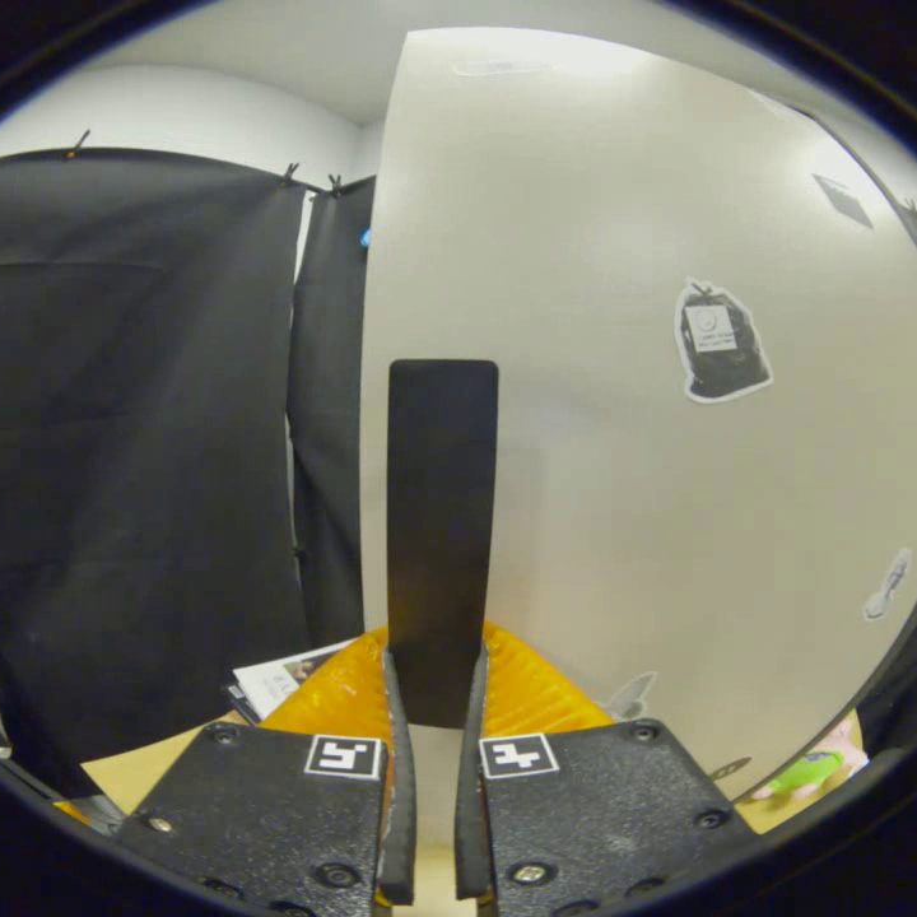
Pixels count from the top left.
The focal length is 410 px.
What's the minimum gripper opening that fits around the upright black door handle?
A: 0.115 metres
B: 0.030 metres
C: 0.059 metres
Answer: B
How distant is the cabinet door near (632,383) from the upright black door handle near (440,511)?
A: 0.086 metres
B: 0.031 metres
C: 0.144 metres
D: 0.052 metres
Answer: A
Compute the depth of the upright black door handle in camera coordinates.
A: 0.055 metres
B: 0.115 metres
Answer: B
